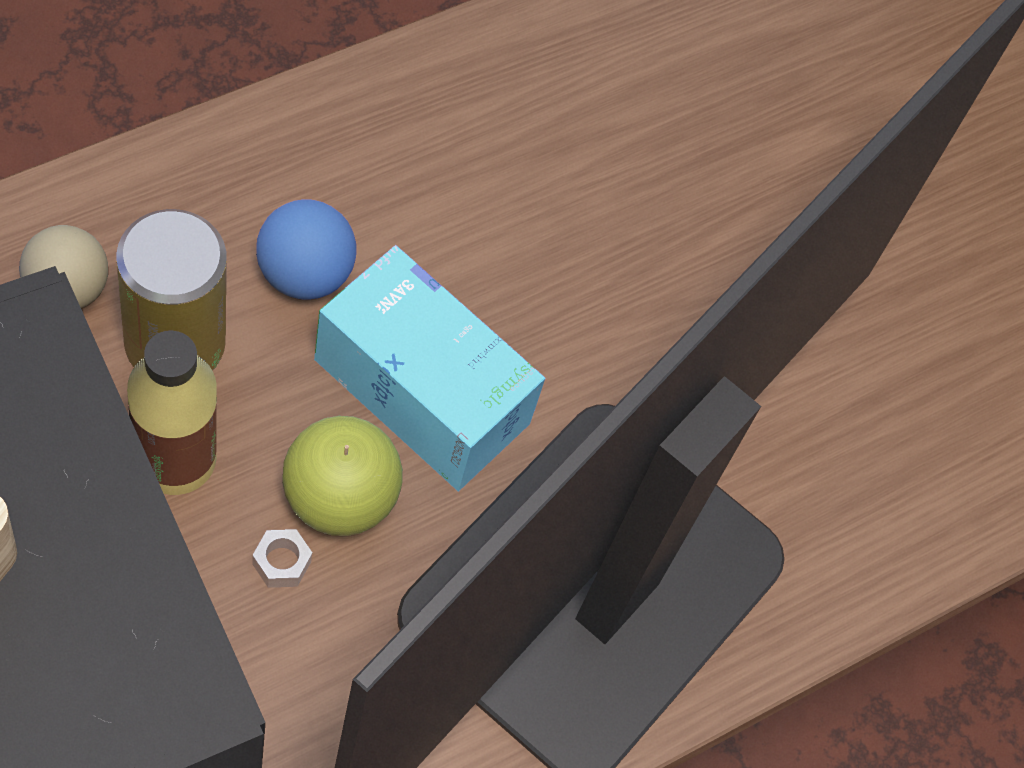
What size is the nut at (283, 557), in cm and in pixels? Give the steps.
Actual size ≈ 3.6 cm
Edges: (253, 559), (311, 557)
Apparent size = sqrt((311 - 253)^2 + (559 - 557)^2) = 58 px
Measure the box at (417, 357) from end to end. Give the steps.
Actual size ≈ 14.6 cm
Edges: (344, 290), (510, 442)
Apparent size = sqrt((510 - 344)^2 + (442 - 290)^2) = 225 px
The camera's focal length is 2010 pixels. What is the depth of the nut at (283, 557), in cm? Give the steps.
Depth = focal length * actual size / apparent size = 2010 * 3.6 / 58 = 124.8 cm
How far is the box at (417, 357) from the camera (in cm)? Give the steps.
Depth = focal length * actual size / apparent size = 2010 * 14.6 / 225 = 130.4 cm
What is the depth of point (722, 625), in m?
1.279
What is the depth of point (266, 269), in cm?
131.4
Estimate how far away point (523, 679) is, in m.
1.245
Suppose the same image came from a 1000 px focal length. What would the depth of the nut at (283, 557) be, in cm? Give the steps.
Depth = focal length * actual size / apparent size = 1000 * 3.6 / 58 = 62.1 cm
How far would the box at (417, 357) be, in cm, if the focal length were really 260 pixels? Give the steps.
Depth = focal length * actual size / apparent size = 260 * 14.6 / 225 = 16.9 cm
